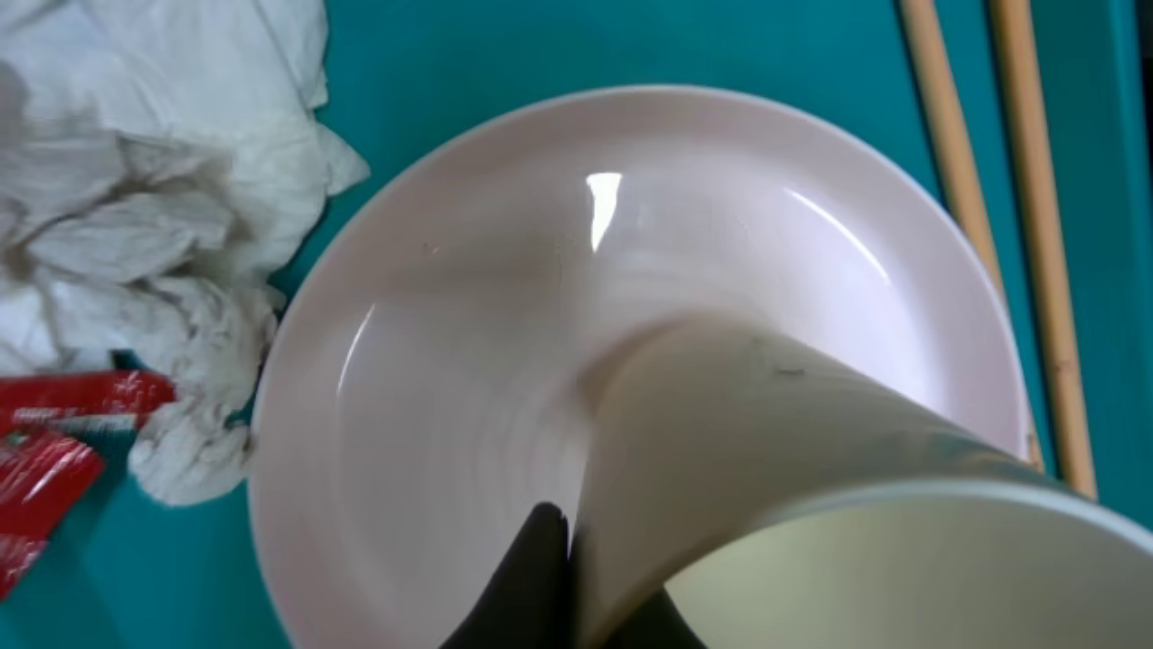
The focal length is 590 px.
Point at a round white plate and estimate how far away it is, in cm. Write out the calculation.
Location: (631, 208)
Opposite edges: (260, 447), (951, 225)
Apparent size = √((951 − 260)² + (447 − 225)²) = 726 px
Actual size ≈ 16.7 cm
Depth = focal length × actual size ÷ apparent size = 590 × 16.7 ÷ 726 = 13.6 cm
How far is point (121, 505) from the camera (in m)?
0.154
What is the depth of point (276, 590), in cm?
13.9
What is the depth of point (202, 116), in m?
0.120
